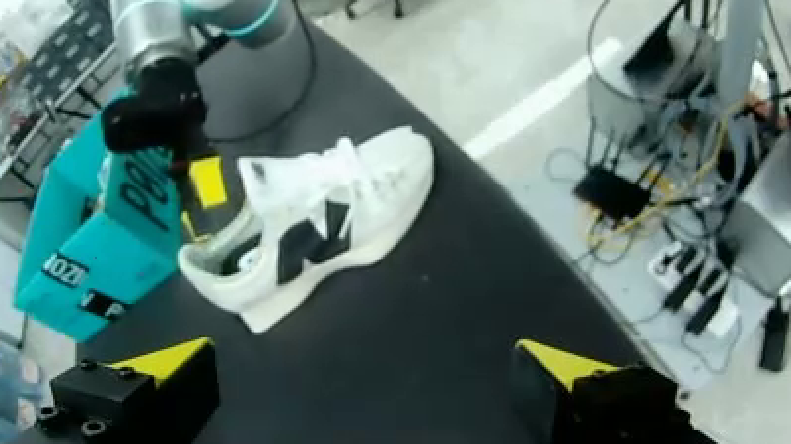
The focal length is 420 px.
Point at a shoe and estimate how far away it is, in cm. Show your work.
Location: (328, 212)
Endpoints: (192, 282), (425, 138)
Size in pixels = sqrt((425 - 192)^2 + (282 - 138)^2) = 274 px
Physical size ≈ 27.9 cm
Distance from the camera = focal length * physical size / size in pixels = 420 * 27.9 / 274 = 42.8 cm
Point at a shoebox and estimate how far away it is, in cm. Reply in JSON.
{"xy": [103, 231], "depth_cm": 47.3}
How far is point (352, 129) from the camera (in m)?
0.58
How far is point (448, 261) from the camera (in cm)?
39.6
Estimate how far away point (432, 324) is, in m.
0.36
